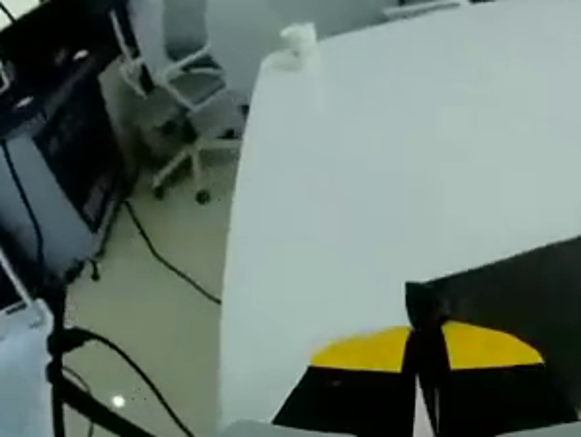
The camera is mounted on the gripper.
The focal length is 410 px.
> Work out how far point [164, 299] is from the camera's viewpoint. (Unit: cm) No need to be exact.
161
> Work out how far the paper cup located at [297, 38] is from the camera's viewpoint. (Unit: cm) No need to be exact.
76
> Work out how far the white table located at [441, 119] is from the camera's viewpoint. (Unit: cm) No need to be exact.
52
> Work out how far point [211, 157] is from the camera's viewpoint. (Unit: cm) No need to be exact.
229
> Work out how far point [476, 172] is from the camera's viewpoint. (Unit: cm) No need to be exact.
42
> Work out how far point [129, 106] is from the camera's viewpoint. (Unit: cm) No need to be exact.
214
